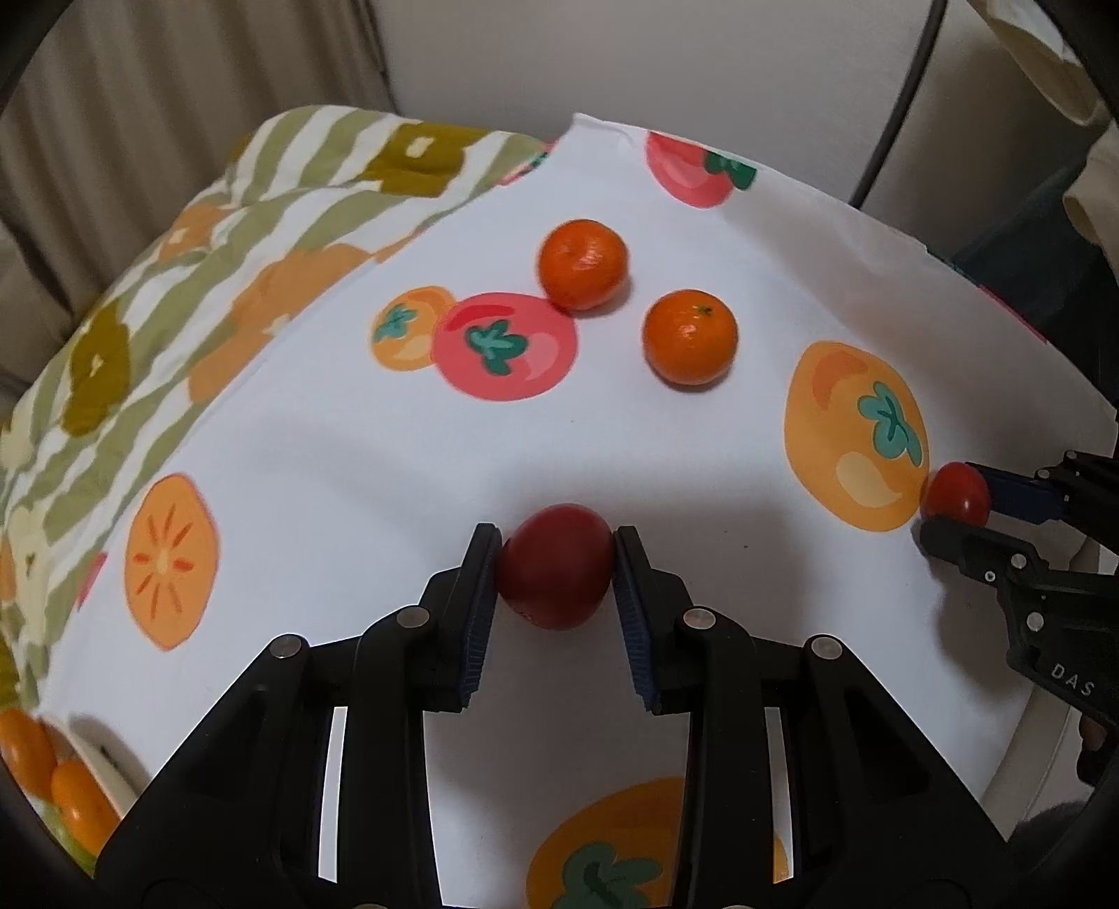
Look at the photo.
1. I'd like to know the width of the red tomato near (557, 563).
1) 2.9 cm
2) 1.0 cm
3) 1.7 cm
1) 2.9 cm
